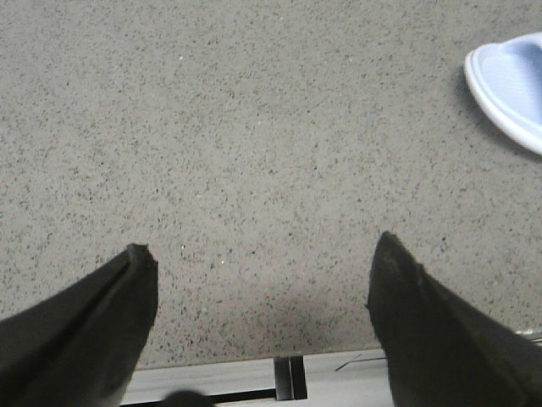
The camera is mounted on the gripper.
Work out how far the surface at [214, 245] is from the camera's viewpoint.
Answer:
28.9 cm
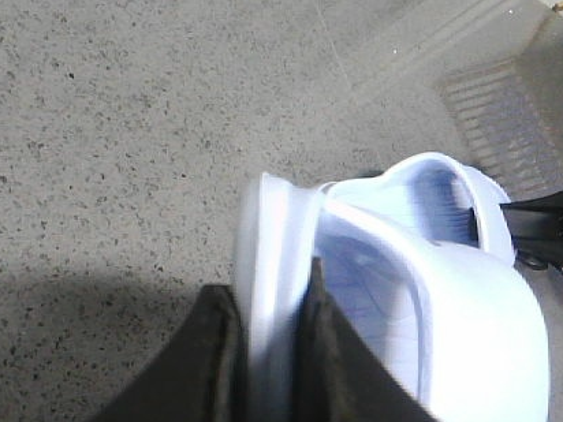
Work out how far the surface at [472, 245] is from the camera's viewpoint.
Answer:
47.7 cm
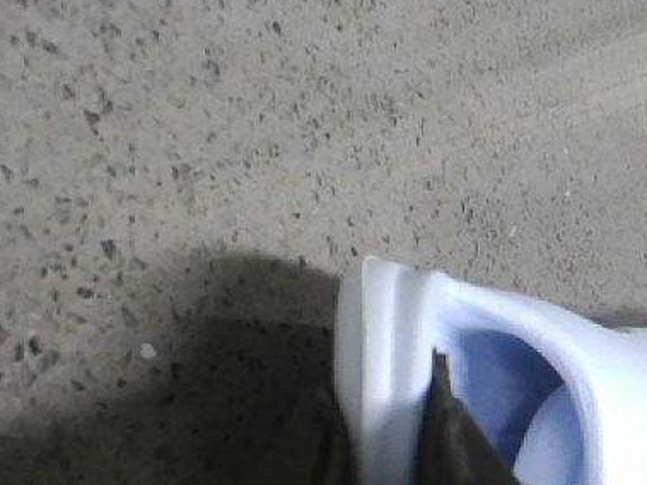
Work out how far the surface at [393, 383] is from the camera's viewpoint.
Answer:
12.1 cm
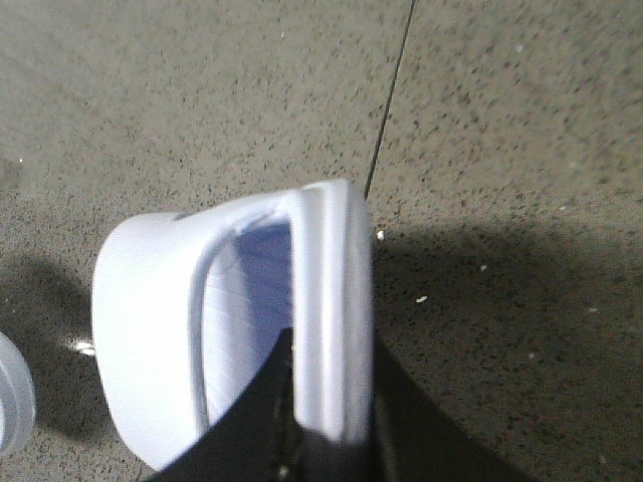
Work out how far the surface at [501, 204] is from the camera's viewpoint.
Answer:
22.5 cm
